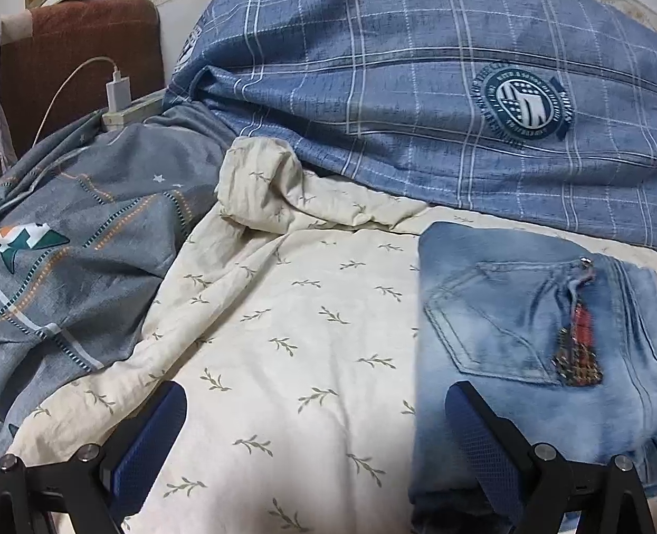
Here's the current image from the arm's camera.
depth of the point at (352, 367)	0.212 meters.
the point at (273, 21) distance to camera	0.377 meters.
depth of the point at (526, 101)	0.345 meters.
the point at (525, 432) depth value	0.108 meters.
